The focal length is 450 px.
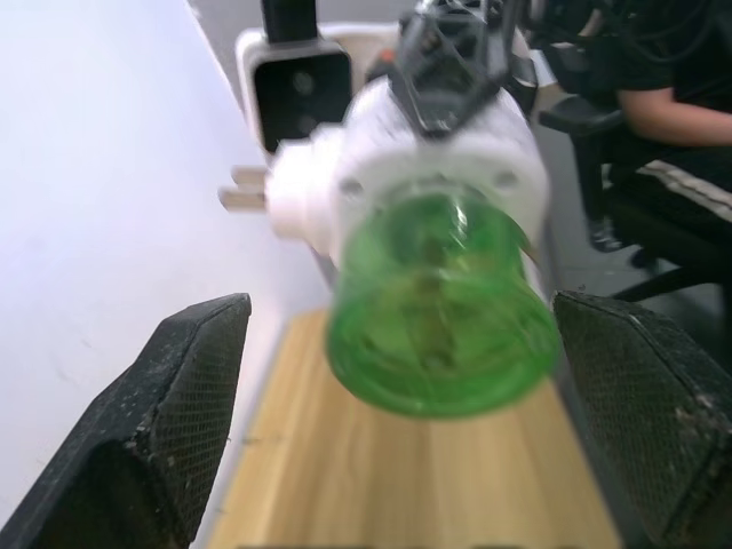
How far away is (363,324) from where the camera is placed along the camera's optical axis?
0.298 ft

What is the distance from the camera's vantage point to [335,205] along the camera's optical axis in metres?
0.11

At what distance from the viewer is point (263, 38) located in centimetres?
18.5

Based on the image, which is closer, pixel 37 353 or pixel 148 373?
pixel 148 373

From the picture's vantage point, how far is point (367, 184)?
105 millimetres

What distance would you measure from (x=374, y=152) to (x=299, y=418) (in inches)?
15.05

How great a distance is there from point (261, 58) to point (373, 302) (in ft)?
0.44

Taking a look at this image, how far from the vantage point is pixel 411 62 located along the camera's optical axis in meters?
0.11

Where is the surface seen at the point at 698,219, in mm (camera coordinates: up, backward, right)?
(95, -878, 661)

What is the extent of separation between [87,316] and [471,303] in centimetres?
37.5

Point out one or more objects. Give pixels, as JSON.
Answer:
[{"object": "bottle", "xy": [440, 310]}]

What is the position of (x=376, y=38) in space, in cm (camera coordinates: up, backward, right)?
(9.7, -19.2, 0.6)

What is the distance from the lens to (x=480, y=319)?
9.1cm

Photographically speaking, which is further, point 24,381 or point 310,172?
point 24,381

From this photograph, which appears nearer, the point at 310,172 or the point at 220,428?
the point at 220,428

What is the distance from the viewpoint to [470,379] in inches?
3.73

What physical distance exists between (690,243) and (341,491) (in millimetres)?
907

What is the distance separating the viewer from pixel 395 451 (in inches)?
13.93
